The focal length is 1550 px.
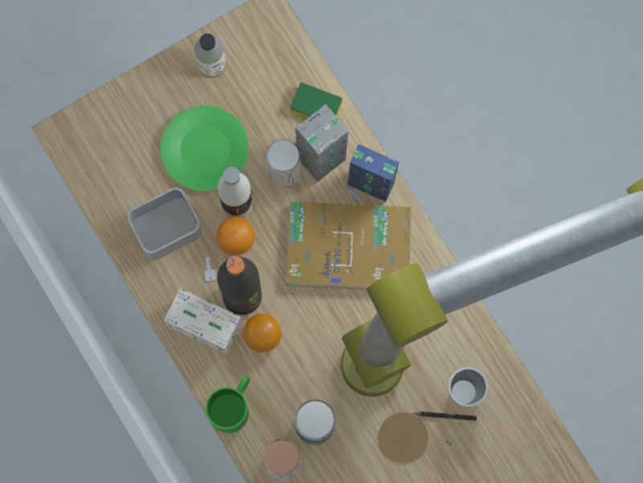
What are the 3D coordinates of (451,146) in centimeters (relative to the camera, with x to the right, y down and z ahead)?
(31.4, -22.9, 376.1)

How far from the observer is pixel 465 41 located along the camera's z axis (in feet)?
12.53

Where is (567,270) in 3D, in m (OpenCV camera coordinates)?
(0.587, 0.068, 3.700)

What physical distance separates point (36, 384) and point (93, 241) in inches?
14.25

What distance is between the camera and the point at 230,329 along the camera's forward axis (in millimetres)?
2878

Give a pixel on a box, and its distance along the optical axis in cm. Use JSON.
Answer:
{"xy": [202, 321], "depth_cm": 288.1}

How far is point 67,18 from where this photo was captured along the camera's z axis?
3.82 meters

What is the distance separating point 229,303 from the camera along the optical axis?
2.85 metres

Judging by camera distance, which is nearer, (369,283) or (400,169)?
(369,283)

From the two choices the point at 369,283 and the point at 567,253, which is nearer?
the point at 567,253

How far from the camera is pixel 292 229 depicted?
9.726 feet

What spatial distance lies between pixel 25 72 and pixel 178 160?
3.061 feet

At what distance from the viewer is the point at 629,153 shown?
3.76 metres

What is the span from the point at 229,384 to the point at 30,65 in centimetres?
123.5

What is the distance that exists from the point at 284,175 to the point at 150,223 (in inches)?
11.17

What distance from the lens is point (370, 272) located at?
294.8cm

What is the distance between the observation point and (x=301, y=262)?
2951 millimetres

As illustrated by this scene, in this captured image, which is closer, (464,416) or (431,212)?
(464,416)
